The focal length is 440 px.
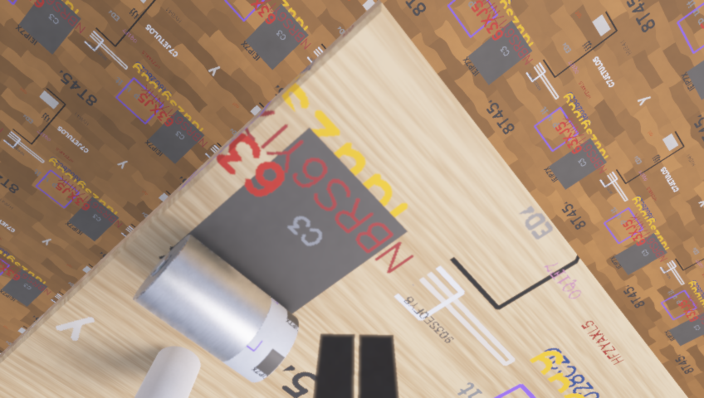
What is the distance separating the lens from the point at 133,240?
0.193 metres

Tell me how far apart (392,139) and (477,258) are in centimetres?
6.8

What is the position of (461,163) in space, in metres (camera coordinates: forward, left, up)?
(0.175, -0.043, 0.014)

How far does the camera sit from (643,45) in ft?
2.929

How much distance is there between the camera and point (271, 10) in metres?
0.874

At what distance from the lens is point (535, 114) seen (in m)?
0.959

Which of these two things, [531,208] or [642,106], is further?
[642,106]

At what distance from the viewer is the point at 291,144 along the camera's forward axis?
17.3cm

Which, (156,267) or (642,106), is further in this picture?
(642,106)

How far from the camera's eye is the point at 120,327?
21.6 cm

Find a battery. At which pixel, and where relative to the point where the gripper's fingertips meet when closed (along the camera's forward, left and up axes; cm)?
(219, 309), offset (5.9, 5.3, 0.0)

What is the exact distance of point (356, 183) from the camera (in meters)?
0.180

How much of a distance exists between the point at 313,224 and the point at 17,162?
1.134m

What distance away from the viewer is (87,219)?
3.578ft

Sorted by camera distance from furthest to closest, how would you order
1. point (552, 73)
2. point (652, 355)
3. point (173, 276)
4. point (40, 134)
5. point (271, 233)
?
point (40, 134)
point (552, 73)
point (652, 355)
point (271, 233)
point (173, 276)

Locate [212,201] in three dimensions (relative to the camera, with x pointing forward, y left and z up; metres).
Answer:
(0.184, 0.058, -0.001)

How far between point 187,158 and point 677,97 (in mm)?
1080

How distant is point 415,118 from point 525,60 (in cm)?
85.2
